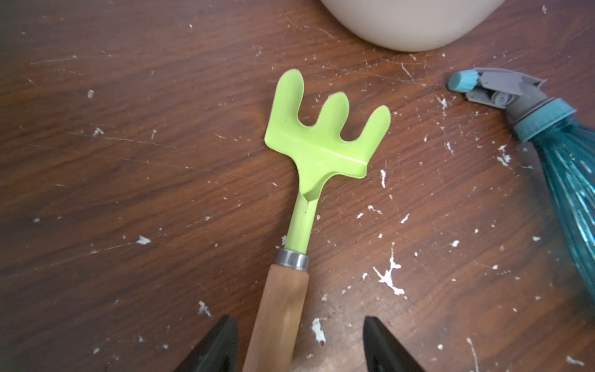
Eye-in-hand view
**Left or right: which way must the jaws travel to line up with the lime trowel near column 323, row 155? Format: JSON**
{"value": "right"}

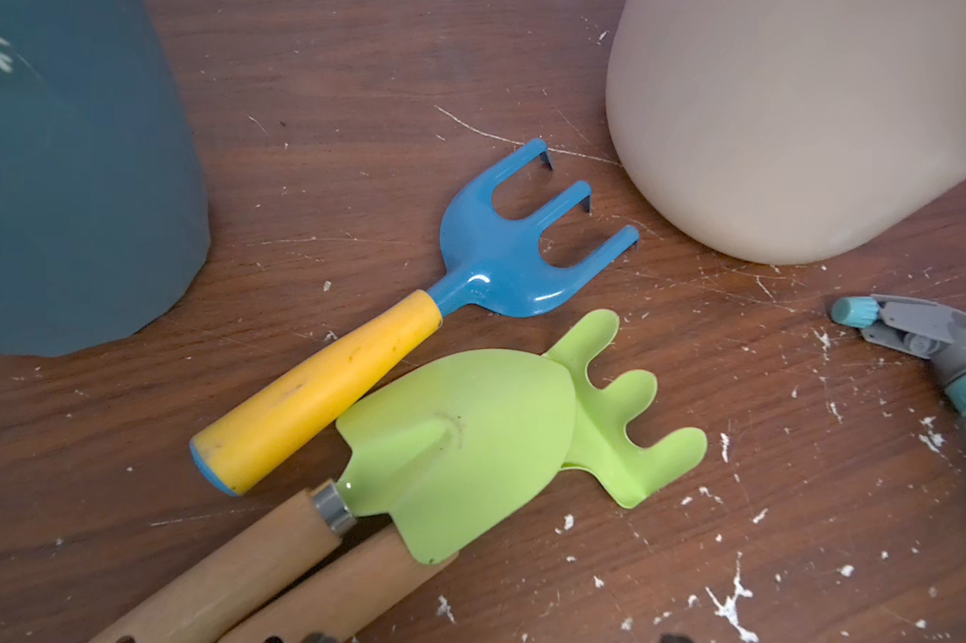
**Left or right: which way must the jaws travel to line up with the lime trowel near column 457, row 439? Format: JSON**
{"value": "left"}

